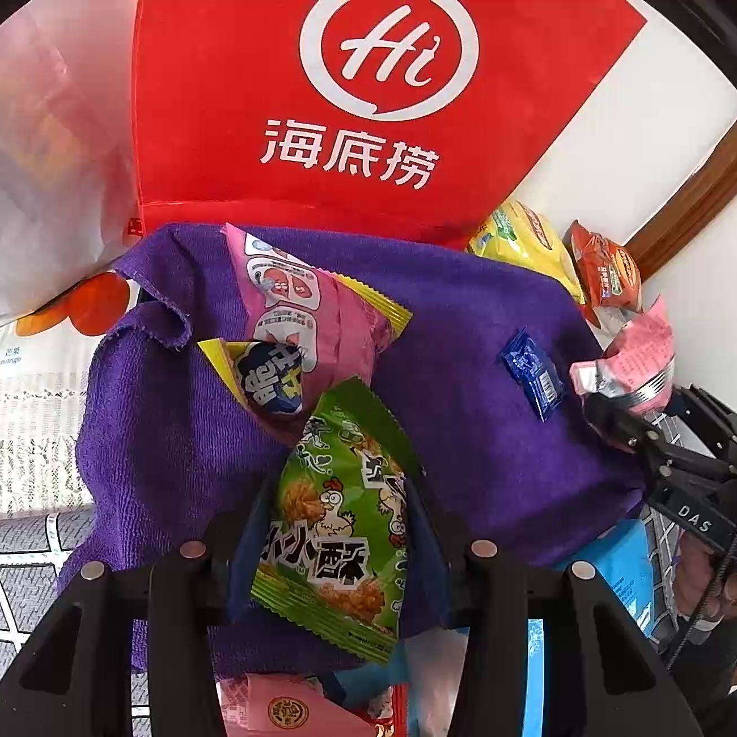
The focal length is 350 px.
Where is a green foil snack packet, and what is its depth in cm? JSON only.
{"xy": [331, 569], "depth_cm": 9.6}
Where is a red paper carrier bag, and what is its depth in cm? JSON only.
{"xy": [394, 118], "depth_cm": 13.2}
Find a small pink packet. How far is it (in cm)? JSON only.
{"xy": [634, 372], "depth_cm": 13.4}
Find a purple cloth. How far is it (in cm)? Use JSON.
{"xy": [168, 449], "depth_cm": 12.8}
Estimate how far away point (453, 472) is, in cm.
17.8
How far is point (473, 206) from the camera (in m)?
0.190
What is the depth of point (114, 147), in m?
0.138
